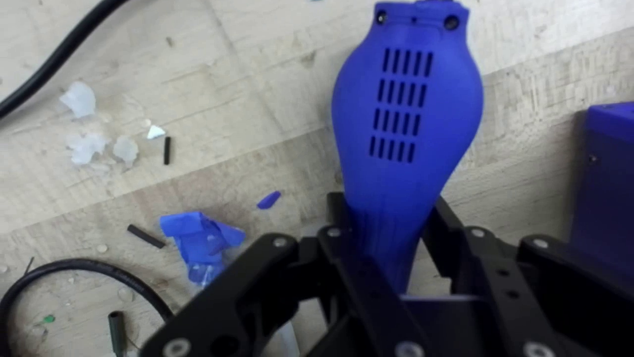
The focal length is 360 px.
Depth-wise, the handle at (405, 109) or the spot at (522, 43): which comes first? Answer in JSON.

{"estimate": "handle at (405, 109)"}

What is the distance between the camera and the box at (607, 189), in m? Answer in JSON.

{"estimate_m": 0.172}

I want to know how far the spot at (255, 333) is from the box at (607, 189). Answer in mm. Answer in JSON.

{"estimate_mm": 174}

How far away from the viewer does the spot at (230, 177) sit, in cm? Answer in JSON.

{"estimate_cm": 18.5}

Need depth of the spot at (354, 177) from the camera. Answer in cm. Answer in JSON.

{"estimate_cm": 14.4}

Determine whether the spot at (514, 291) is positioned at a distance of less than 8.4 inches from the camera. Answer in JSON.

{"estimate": true}

